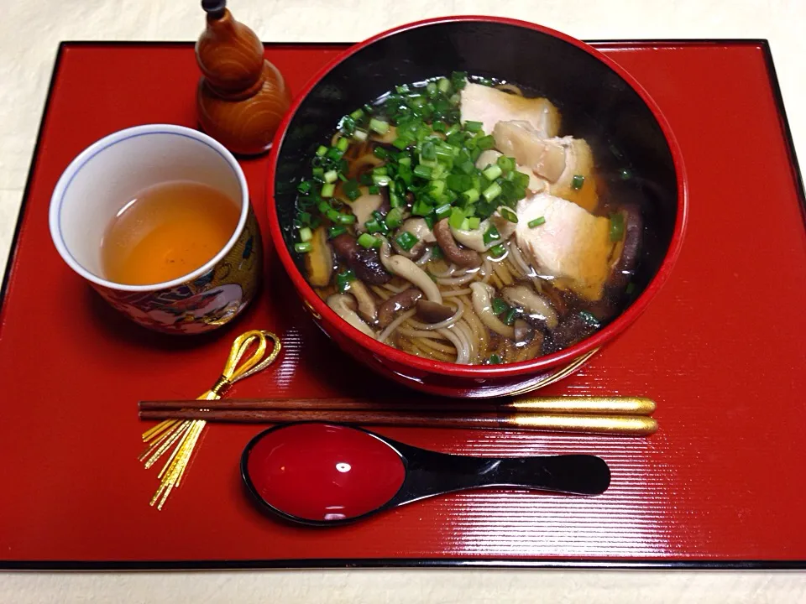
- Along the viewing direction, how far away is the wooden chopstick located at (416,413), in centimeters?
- ~33.9 cm.
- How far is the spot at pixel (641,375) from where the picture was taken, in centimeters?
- ~35.4 cm.
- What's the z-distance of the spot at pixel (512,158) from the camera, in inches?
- ~13.9 in.
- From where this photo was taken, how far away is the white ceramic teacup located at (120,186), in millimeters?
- ~352 mm.
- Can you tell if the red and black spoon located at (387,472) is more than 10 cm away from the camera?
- Yes.
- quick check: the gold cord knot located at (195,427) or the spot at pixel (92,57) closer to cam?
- The gold cord knot located at (195,427).
